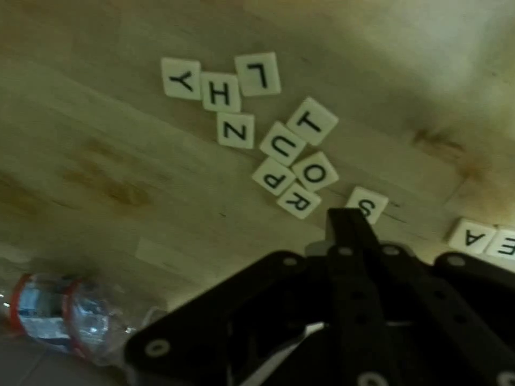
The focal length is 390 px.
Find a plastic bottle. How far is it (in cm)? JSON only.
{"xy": [57, 309], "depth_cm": 26.2}
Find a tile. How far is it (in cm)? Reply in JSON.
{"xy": [313, 121], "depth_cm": 18.9}
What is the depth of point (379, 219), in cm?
22.0
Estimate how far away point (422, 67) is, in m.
0.169
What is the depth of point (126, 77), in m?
0.199
